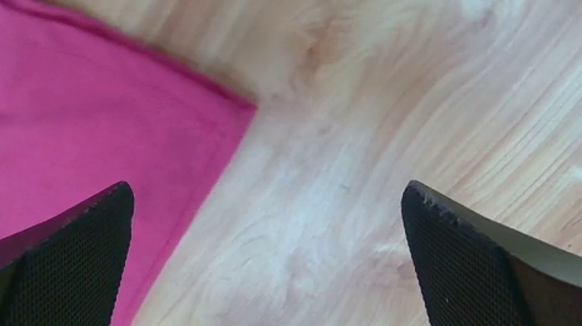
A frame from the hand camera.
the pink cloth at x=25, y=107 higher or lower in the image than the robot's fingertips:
Higher.
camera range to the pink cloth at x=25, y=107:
21.1 centimetres.
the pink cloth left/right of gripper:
Left.
